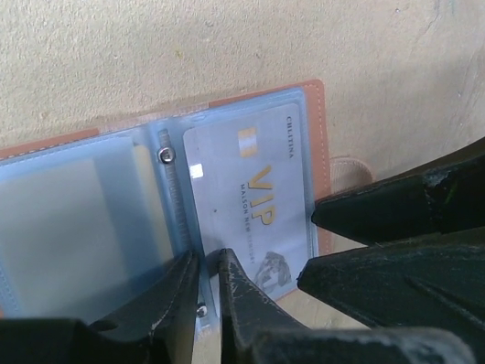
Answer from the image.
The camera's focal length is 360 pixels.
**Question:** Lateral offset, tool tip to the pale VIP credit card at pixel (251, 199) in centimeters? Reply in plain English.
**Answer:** For the pale VIP credit card at pixel (251, 199): 1.8 cm right.

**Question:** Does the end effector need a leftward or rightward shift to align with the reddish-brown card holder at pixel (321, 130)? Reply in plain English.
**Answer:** I'm going with right.

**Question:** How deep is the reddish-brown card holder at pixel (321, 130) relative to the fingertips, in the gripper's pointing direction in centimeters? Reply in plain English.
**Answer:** Still 5.9 cm.

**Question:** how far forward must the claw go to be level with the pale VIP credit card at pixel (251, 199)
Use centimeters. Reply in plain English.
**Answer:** I'd say 1.9 cm.

